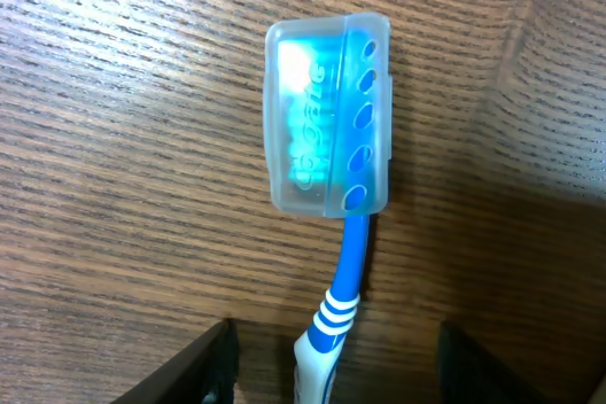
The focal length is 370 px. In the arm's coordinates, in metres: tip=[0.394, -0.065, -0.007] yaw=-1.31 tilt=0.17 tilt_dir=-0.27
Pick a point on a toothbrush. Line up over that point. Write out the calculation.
Toothbrush: pixel (327, 92)
Spot straight below the gripper: (336, 339)
Gap right in the image ~ -0.002 m
Gap up in the image ~ 0.061 m
Image right, in the arm's axes = (cos(yaw), sin(yaw)) = (cos(-1.31), sin(-1.31)) = (0.258, -0.966)
Image up, in the arm's axes = (-sin(yaw), cos(yaw)) = (0.966, 0.258)
Move = gap right * image right + gap up * image up = -0.002 * (0.258, -0.966) + 0.061 * (0.966, 0.258) = (0.058, 0.018) m
Target = tip + move = (0.394, -0.065) + (0.058, 0.018) = (0.452, -0.047) m
Distance to move = sqrt(0.058**2 + 0.018**2) = 0.061 m
Lined up to begin with (within 0.02 m)? 0.061 >= 0.02, so no
